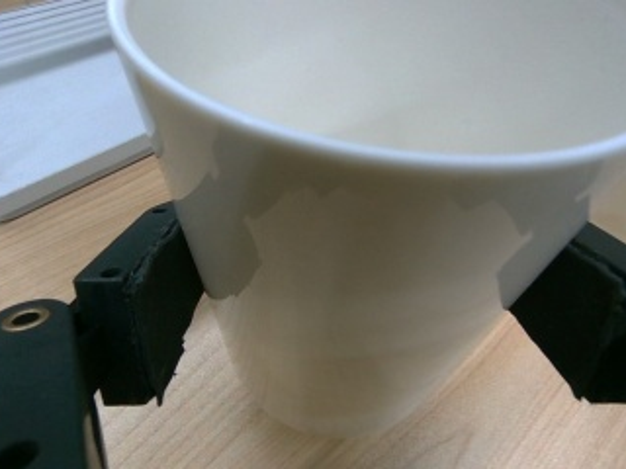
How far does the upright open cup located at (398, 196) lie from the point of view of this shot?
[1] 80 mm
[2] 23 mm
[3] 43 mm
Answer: 3
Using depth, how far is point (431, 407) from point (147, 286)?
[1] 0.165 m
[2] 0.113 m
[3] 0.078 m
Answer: 2
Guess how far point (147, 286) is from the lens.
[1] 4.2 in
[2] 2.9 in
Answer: 2
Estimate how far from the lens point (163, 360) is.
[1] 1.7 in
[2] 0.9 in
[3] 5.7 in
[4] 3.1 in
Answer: 4
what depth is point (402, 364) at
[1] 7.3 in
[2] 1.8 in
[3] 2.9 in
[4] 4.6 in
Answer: 3
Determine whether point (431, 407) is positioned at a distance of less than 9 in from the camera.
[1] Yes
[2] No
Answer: 1
